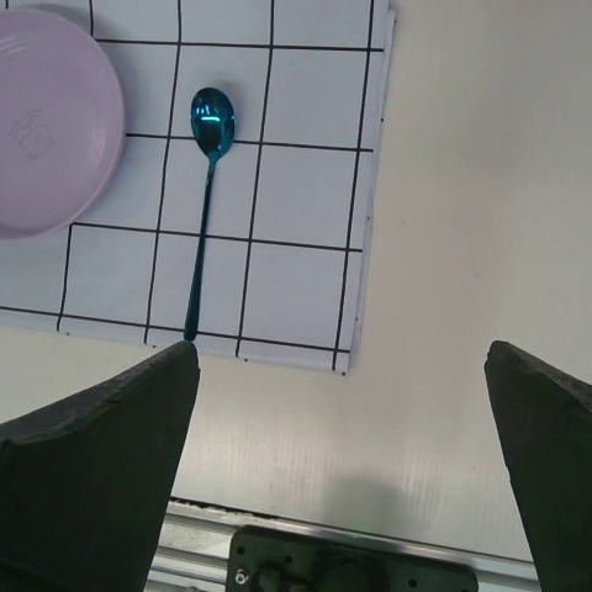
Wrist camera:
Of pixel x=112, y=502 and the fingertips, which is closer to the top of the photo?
the fingertips
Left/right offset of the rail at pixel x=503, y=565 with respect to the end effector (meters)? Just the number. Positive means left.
-0.125
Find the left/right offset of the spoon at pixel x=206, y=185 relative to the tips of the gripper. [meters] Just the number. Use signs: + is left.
+0.115
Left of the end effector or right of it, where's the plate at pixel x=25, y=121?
left
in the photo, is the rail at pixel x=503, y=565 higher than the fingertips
no
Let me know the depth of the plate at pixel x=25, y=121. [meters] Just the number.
0.427
